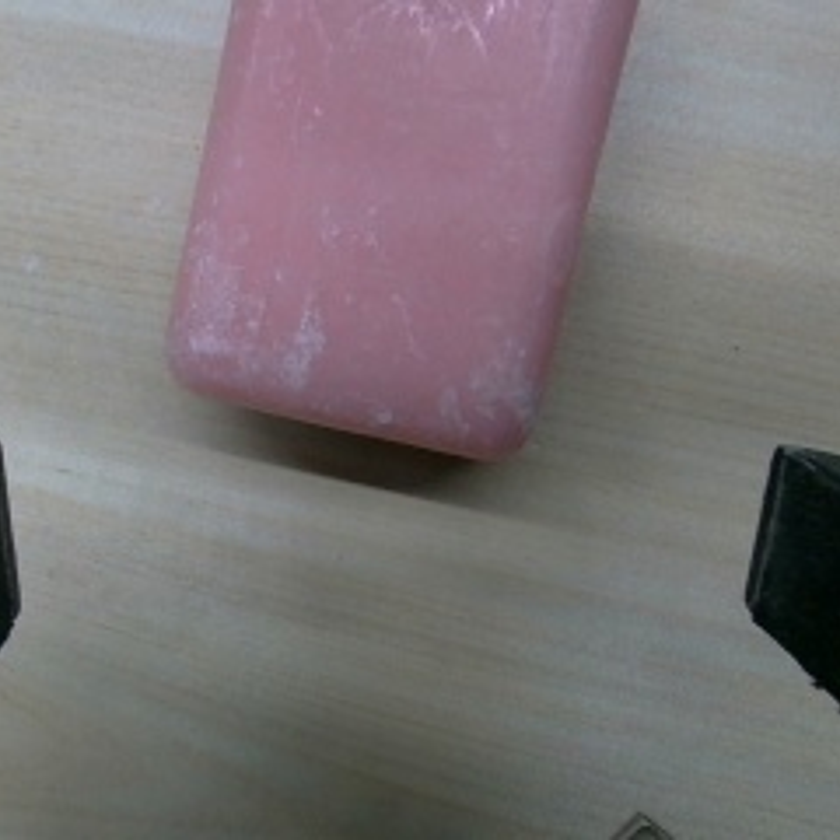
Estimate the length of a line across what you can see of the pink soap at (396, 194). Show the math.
True span ≈ 4.9 cm
Endpoints: (206, 153), (578, 235)
Apparent span = √((578 - 206)² + (235 - 153)²) = 381 px
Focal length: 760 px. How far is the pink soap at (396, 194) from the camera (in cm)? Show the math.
Distance = focal length · true span / apparent span = 760 · 4.9 / 381 = 9.8 cm
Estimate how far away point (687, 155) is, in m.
0.120
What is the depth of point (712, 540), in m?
0.125
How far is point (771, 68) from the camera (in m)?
0.117
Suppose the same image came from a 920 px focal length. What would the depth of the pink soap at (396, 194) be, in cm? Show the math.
Distance = focal length · true span / apparent span = 920 · 4.9 / 381 = 11.8 cm
